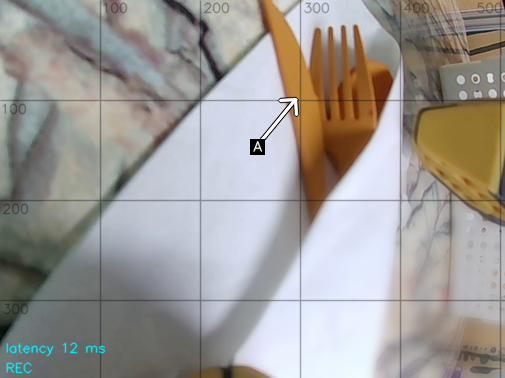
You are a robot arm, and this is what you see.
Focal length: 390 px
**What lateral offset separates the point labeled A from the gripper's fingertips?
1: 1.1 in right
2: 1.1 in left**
1

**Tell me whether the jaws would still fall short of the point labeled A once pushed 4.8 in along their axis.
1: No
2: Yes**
1

